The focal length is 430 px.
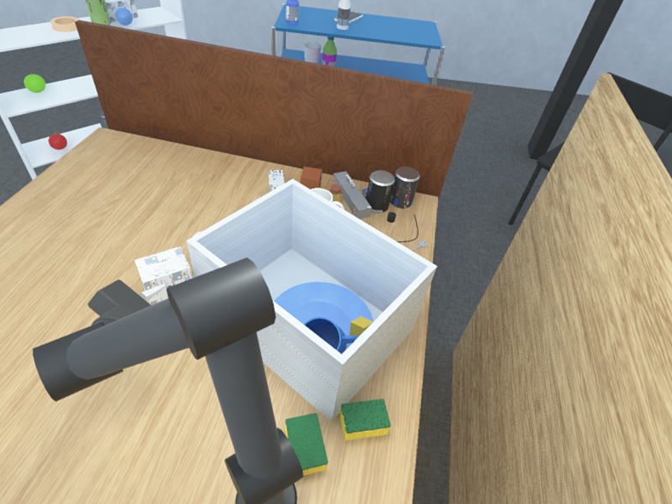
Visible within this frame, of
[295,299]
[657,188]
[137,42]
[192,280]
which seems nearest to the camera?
[192,280]

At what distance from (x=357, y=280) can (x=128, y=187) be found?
76.4 centimetres

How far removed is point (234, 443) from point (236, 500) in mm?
241

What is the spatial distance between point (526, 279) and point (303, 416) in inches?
31.31

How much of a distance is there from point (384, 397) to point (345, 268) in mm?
313

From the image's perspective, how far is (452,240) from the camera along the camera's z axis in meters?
2.498

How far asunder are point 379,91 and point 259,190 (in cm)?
46.6

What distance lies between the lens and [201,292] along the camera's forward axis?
1.330ft

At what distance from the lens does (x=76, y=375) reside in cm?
55.2

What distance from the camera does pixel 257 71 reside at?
4.244 ft

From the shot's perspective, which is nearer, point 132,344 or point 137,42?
point 132,344

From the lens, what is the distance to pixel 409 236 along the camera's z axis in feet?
4.088

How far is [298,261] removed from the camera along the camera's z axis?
113.4 centimetres

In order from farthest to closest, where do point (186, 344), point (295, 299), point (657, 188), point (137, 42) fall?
point (137, 42)
point (295, 299)
point (657, 188)
point (186, 344)

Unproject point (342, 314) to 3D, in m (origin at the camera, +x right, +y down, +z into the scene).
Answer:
(0.015, 0.149, 1.020)

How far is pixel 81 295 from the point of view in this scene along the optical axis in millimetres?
1000

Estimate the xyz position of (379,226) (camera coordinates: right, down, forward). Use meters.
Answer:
(0.129, -0.075, 1.266)

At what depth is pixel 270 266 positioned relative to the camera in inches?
43.80

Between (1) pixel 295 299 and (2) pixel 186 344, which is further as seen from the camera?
(1) pixel 295 299

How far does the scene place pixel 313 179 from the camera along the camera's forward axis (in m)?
1.306

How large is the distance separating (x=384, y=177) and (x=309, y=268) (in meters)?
0.361

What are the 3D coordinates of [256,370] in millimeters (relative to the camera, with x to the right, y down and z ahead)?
(-88, 131, 475)
